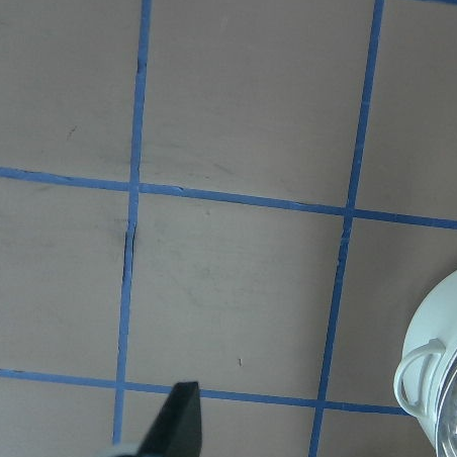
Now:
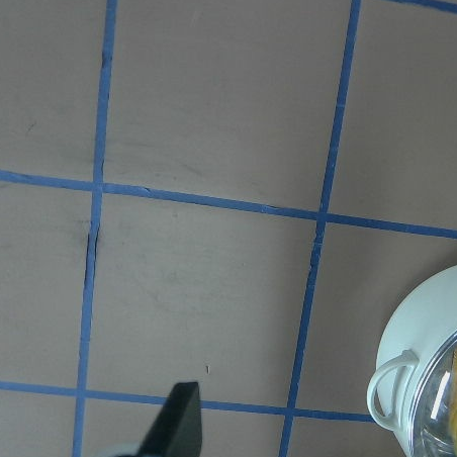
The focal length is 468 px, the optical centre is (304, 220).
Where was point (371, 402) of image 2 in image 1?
[398, 391]
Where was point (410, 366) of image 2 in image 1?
[437, 354]
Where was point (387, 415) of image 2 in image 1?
[414, 402]
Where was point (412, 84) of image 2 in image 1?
[435, 80]
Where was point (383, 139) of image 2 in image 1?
[408, 135]
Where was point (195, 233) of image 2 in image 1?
[227, 229]
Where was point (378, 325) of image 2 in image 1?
[406, 318]
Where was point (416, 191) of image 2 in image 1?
[441, 186]
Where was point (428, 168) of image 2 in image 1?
[453, 163]
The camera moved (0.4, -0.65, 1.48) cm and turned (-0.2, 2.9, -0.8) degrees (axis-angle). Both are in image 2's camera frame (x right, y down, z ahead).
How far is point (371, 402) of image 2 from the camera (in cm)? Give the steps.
Match in image 1: (398, 391)
Lens distortion: small
With the camera's turn undone = (398, 391) rotated by (0.2, -2.9, 0.8) degrees = (371, 389)
Disparity in y = 389 - 402 = -13 px
Pixels from centre = 389 - 220 = 169 px
Depth = (focal length * move down - pixels from centre * move ahead) / disparity = (468 * (-0.65) - 169 * 1.48) / (-13) = (-304.2 - 250.12) / (-13) = -554.32 / (-13) = 42.6 cm
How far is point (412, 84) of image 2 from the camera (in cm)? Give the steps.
Match in image 1: (435, 80)
Lens distortion: small
With the camera's turn undone = (435, 80) rotated by (0.2, -2.9, 0.8) degrees = (412, 82)
Disparity in y = 82 - 84 = -2 px, too small to triangulate
Depth ≈ 50.3 cm
